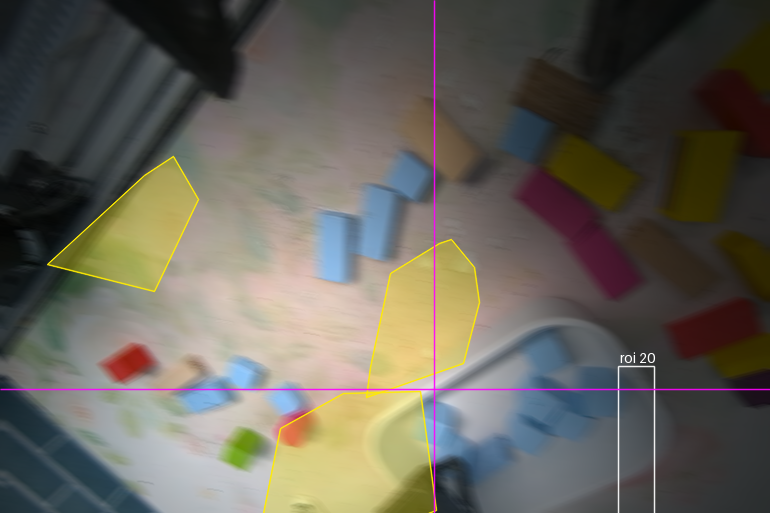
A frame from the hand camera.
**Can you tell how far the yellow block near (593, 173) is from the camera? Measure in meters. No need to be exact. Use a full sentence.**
Measured from the camera, the yellow block near (593, 173) is 0.26 m away.

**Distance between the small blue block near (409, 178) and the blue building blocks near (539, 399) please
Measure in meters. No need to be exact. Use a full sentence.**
Measured in 3D, the distance from the small blue block near (409, 178) to the blue building blocks near (539, 399) is 0.22 m.

